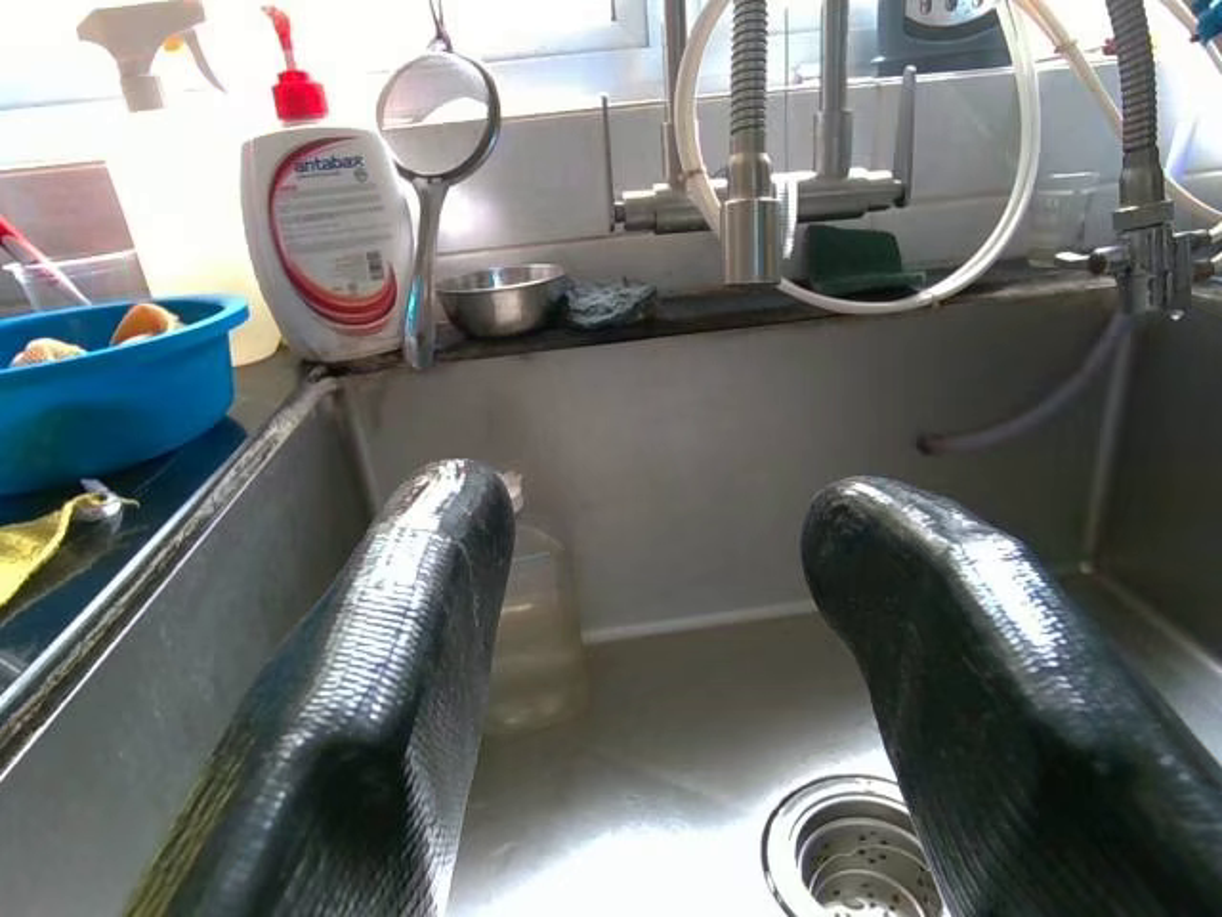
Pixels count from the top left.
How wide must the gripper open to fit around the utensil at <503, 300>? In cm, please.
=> 7.5cm
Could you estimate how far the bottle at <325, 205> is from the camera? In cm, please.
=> 43.9cm
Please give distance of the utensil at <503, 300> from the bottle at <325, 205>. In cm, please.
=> 11.5cm
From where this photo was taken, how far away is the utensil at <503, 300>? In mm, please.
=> 471mm
